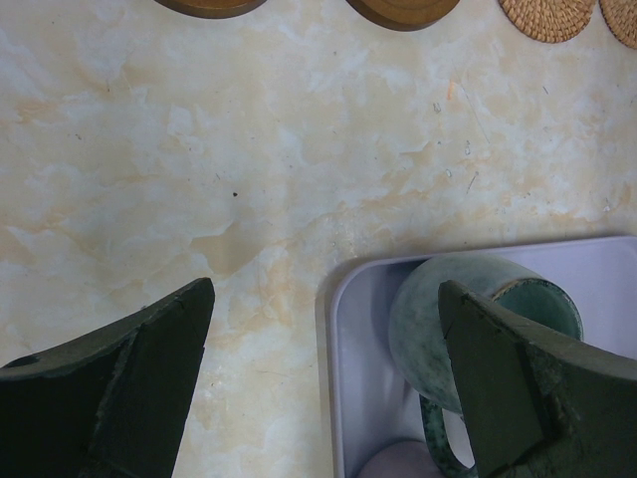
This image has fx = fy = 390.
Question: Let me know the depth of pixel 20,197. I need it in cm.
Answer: Its depth is about 20.0 centimetres.

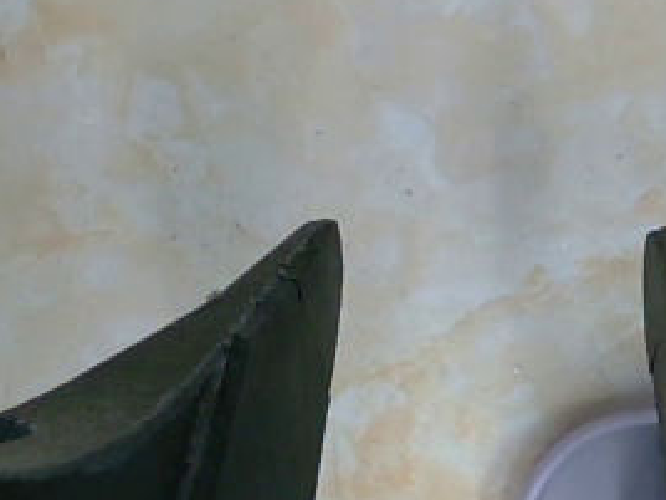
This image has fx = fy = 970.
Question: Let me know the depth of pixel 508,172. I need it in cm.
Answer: Its depth is about 26.2 centimetres.

